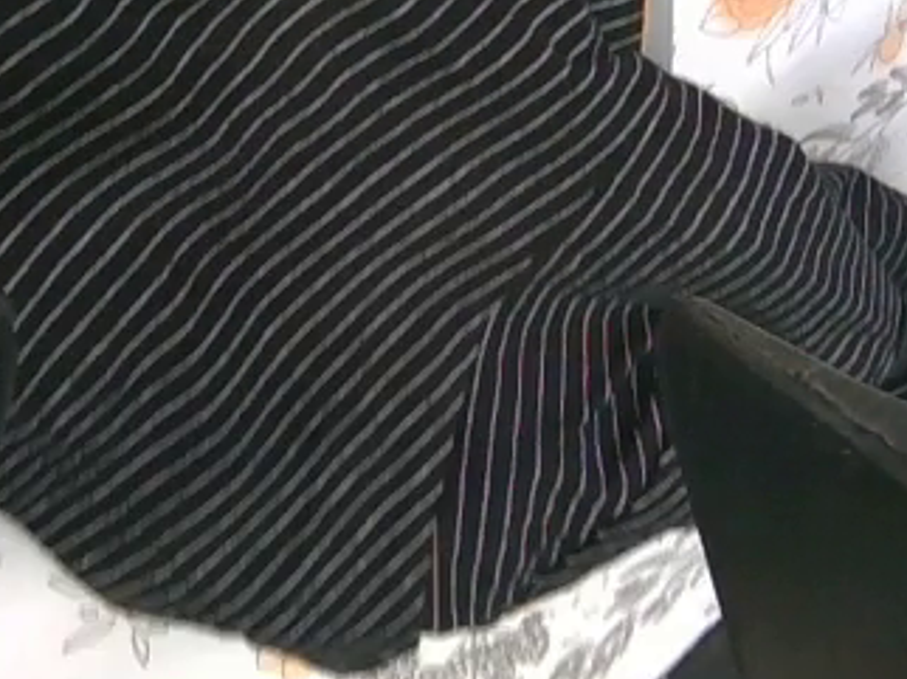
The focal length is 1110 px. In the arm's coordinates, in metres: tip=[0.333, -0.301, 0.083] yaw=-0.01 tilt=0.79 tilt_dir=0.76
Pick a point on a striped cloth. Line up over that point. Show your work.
Striped cloth: pixel (238, 60)
Where the gripper would land: (155, 200)
Gap right in the image ≈ 0.018 m
Gap up in the image ≈ 0.022 m
Image right, in the arm's axes = (cos(yaw), sin(yaw)) = (cos(-0.01), sin(-0.01)) = (1.000, -0.010)
Image up, in the arm's axes = (-sin(yaw), cos(yaw)) = (0.010, 1.000)
Move = gap right × image right + gap up × image up = 0.018 × (1.000, -0.010) + 0.022 × (0.010, 1.000) = (0.018, 0.022) m
New position = tip + move = (0.333, -0.301) + (0.018, 0.022) = (0.351, -0.279) m
Distance to move = √(0.018² + 0.022²) = 0.028 m
Lined up before the move (within 0.02 m)? 0.028 ≥ 0.02, so no
